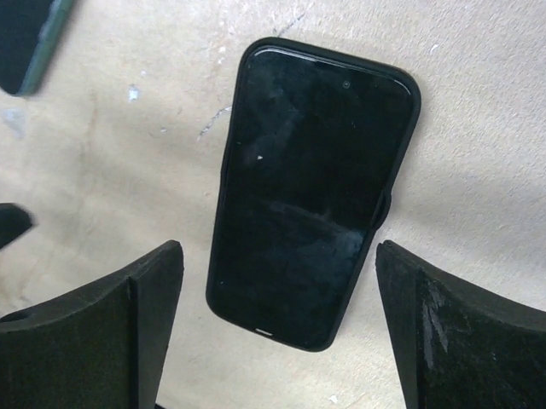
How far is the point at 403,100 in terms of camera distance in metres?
0.141

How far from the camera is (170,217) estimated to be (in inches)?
8.24

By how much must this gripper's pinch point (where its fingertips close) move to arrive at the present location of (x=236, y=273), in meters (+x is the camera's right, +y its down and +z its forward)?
(-0.022, 0.019, 0.048)

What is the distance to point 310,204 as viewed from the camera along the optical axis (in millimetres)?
169

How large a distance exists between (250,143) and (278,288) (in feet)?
0.251

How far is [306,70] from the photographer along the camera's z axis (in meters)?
0.148

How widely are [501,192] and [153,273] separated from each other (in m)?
0.141

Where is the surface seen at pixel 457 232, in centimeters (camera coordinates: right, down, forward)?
(8.3, 1.3, 16.4)

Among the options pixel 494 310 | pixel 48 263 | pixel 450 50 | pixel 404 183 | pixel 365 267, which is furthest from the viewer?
pixel 48 263

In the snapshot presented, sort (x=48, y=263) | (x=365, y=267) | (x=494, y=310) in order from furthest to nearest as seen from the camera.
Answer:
(x=48, y=263) → (x=365, y=267) → (x=494, y=310)

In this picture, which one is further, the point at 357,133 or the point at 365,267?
the point at 365,267

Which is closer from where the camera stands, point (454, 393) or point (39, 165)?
point (454, 393)

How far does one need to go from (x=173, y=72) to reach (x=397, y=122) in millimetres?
105

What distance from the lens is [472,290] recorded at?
0.092m

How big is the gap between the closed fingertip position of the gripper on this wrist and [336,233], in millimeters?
34

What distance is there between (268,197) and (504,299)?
10.7cm

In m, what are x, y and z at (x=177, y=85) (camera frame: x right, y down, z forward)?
(-0.045, -0.056, 0.177)

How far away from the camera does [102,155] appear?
0.206 metres

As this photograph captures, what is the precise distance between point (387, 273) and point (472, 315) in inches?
2.30

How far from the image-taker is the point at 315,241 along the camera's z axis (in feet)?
0.575

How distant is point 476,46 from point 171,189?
0.154 metres

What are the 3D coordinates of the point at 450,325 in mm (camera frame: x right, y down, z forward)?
(41, 28, 85)

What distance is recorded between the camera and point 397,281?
0.123 meters

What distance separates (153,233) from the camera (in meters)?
0.218

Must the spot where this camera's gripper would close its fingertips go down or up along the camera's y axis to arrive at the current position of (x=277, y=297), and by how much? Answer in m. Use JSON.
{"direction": "down", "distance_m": 0.032}

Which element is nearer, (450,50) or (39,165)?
(450,50)

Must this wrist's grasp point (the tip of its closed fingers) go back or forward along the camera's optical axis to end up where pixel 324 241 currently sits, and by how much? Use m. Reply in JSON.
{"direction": "forward", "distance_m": 0.024}
